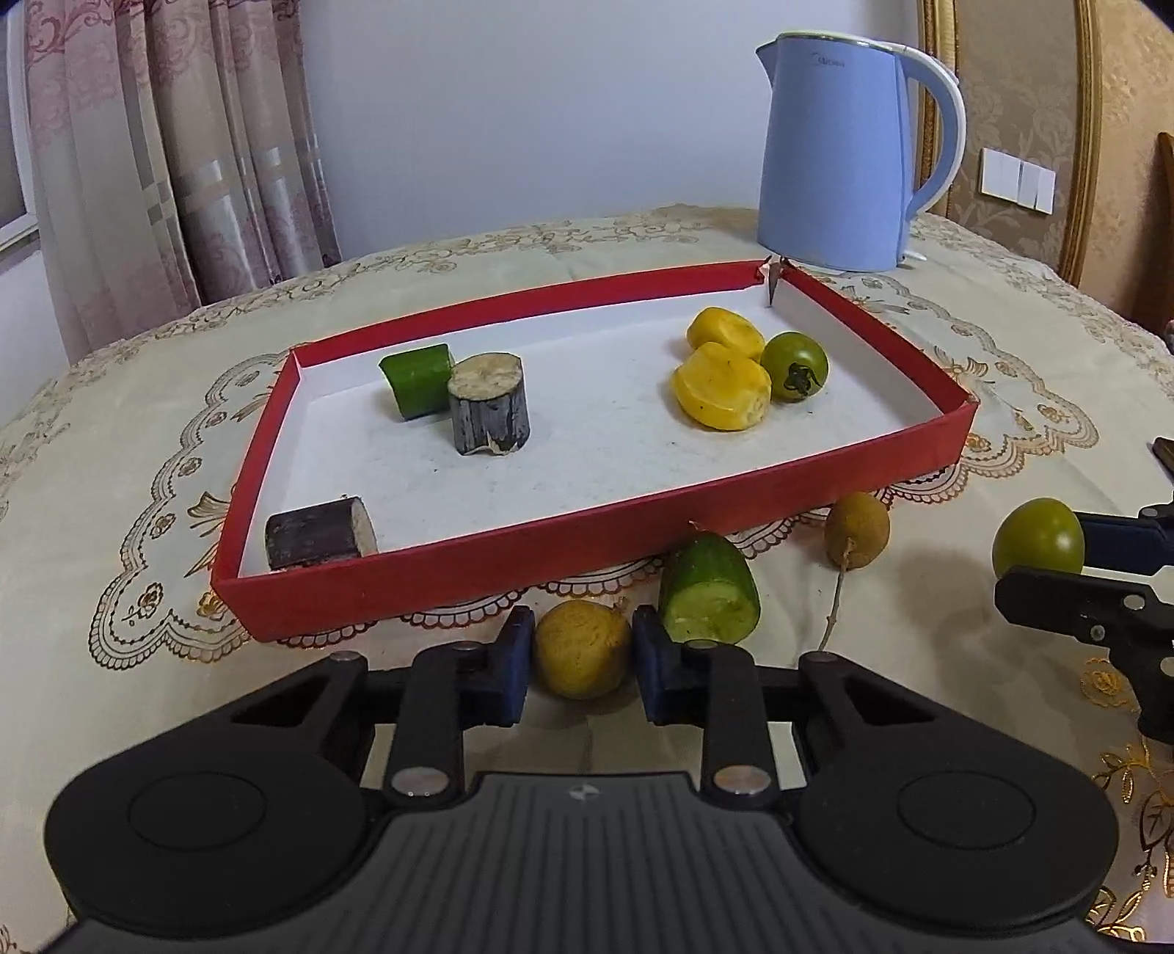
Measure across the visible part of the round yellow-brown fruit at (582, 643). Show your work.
Real size ≈ 2.7 cm
Edge pixels: (582, 599), (582, 701)
Size in pixels = 701 − 599 = 102 px
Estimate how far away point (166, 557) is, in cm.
20.7
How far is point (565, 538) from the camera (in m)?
0.170
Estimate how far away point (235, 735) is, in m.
0.062
